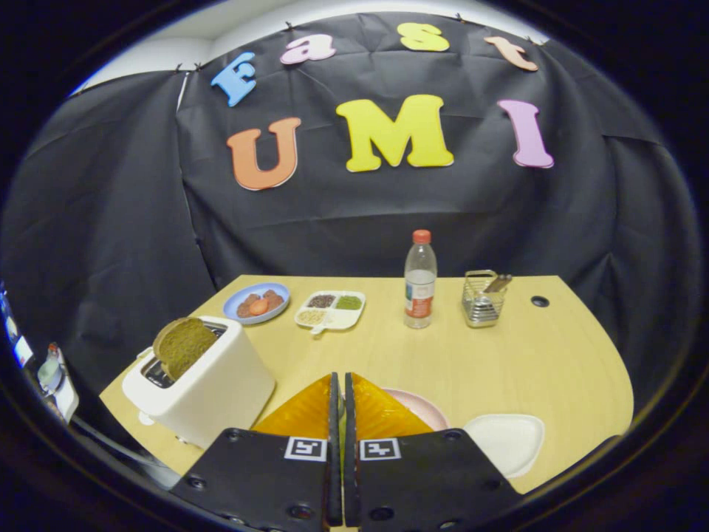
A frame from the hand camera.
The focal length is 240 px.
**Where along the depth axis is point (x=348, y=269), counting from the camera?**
about 35 in

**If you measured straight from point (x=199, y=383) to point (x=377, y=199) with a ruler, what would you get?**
about 29 in

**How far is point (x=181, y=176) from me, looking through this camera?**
about 31 in

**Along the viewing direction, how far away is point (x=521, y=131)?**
about 20 in

